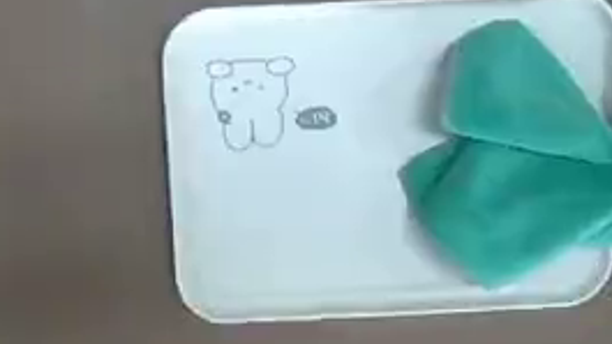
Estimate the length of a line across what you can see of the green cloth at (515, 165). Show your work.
True size ≈ 13.0 cm
Edges: (437, 239), (585, 100)
Size in the image = sqrt((585 - 437)^2 + (239 - 100)^2) = 203 px
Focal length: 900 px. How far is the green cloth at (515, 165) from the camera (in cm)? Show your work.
Depth = focal length * true size / size in the image = 900 * 13.0 / 203 = 57.6 cm
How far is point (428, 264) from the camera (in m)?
0.633
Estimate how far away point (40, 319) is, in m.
0.648
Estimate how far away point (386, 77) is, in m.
0.610
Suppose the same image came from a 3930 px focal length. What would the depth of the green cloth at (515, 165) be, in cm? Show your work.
Depth = focal length * true size / size in the image = 3930 * 13.0 / 203 = 251.7 cm
